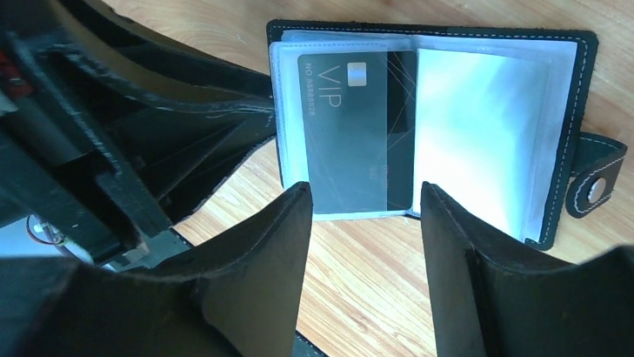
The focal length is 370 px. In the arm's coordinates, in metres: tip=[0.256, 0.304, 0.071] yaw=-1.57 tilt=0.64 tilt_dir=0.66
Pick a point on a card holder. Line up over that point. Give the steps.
Card holder: at (416, 104)
Where the gripper would land: (391, 151)
Gap right in the picture ≈ 0.010 m
Gap up in the picture ≈ 0.024 m
Picture right, in the arm's axes = (cos(yaw), sin(yaw)) = (cos(-1.57), sin(-1.57)) = (0.001, -1.000)
Picture up, in the arm's axes = (-sin(yaw), cos(yaw)) = (1.000, 0.001)
Move = gap right · picture right + gap up · picture up = 0.010 · (0.001, -1.000) + 0.024 · (1.000, 0.001) = (0.024, -0.010) m
Goal = tip + move = (0.256, 0.304) + (0.024, -0.010) = (0.280, 0.294) m
Distance to move = √(0.024² + (-0.010)²) = 0.026 m
Already lined up (within 0.02 m)? 0.026 ≥ 0.02, so no
